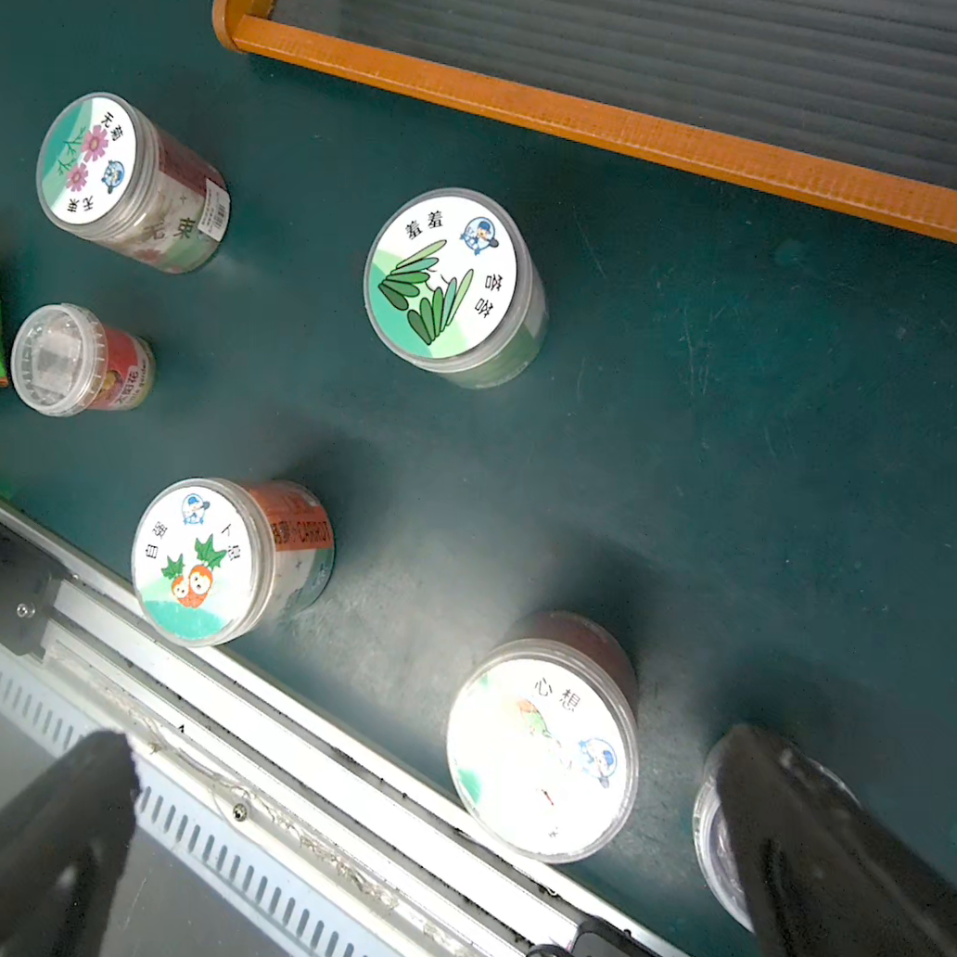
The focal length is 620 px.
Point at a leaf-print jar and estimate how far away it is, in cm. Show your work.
Location: (455, 296)
Opposite edges: (374, 326), (530, 259)
Span in the image = √((530 - 374)² + (326 - 259)²) = 170 px
Actual span ≈ 8.2 cm
Distance from the camera = focal length × actual span / span in the image = 620 × 8.2 / 170 = 29.9 cm
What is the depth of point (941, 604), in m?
0.30
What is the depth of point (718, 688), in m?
0.33
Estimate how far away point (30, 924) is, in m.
0.08
